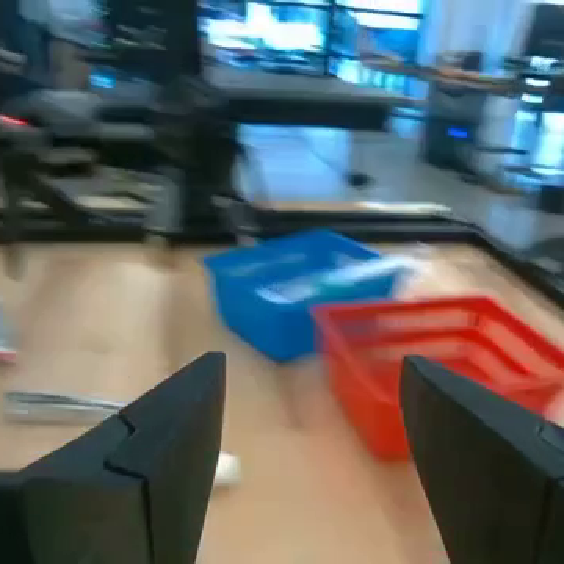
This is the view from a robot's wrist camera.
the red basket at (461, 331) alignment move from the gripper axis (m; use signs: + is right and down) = (+0.139, +0.125)
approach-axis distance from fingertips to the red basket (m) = 0.276
